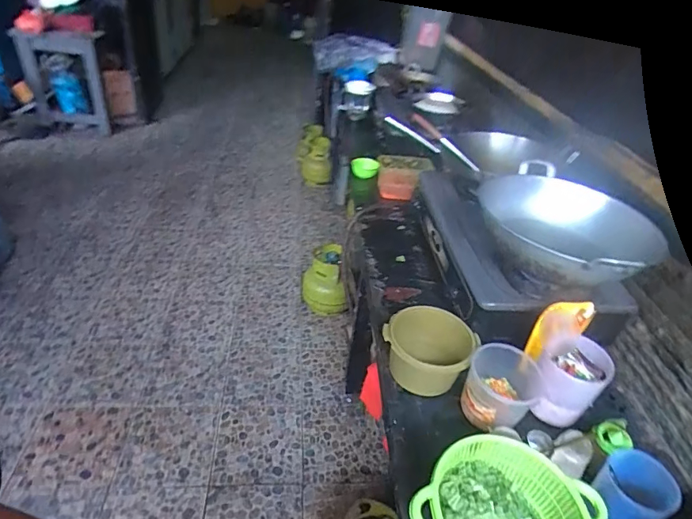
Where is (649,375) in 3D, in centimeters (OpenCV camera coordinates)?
(77.5, 29.6, 115.5)

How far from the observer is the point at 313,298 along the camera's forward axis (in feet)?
6.91

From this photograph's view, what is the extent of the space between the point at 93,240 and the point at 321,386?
1.50 meters

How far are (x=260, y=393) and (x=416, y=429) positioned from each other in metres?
0.93

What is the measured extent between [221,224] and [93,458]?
139.7 centimetres

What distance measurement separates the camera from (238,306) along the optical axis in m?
2.13

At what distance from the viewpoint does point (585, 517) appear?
720 millimetres

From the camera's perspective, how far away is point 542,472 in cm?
78.7

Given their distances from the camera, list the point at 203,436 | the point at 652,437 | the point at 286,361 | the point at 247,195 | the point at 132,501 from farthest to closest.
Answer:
the point at 247,195 → the point at 286,361 → the point at 203,436 → the point at 132,501 → the point at 652,437

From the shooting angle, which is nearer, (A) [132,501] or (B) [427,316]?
(B) [427,316]

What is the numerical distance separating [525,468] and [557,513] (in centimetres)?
8.1

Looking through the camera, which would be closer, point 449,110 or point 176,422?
point 176,422

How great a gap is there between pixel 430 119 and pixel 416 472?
5.218ft

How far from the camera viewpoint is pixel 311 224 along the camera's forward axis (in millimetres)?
2788

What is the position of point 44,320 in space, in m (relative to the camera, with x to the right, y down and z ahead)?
(-1.295, 0.264, 1.944)

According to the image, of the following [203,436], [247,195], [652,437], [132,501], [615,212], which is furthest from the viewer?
[247,195]

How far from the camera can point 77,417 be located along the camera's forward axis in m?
1.58

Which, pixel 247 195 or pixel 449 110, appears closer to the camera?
pixel 449 110

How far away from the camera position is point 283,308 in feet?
7.05

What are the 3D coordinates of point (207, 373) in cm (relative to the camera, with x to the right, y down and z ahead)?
(-54.9, 45.2, 178.7)

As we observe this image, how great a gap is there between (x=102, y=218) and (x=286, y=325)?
130.0 centimetres

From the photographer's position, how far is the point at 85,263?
2328 mm

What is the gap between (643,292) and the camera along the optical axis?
45.99 inches
